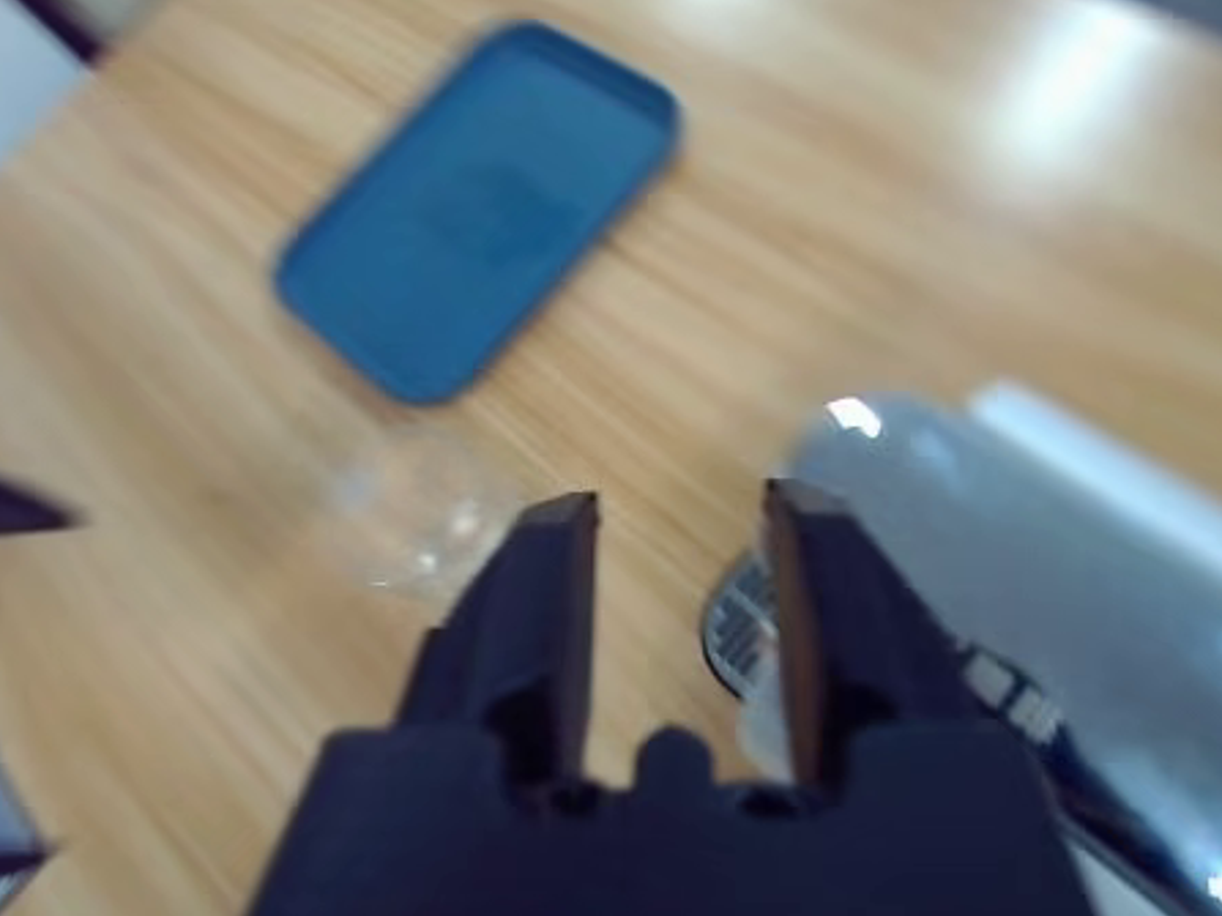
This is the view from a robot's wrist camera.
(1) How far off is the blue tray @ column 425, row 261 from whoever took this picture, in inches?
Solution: 18.5 inches
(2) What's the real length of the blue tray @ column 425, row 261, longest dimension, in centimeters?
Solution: 23.3 centimeters
